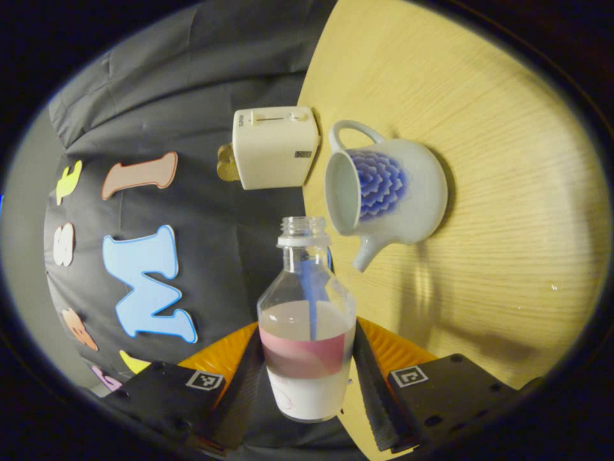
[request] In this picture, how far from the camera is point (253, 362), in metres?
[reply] approximately 0.090m
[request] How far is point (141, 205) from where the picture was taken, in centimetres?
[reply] approximately 46.6cm
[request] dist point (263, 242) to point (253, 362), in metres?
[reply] approximately 0.436m
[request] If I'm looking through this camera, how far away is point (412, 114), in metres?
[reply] approximately 0.126m
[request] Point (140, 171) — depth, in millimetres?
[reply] approximately 483mm
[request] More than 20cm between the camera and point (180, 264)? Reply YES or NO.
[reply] YES
